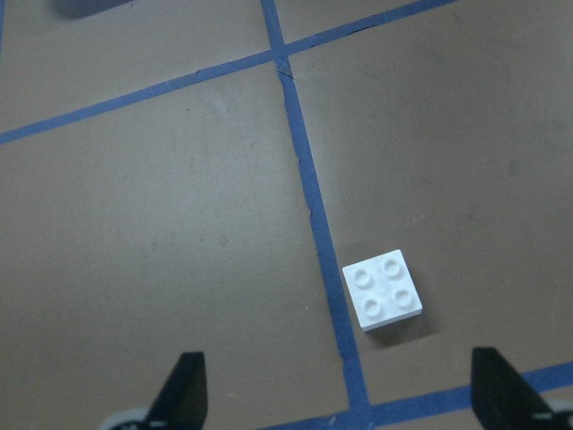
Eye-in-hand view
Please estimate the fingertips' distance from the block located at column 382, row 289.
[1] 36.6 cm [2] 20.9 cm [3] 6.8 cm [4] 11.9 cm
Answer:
3
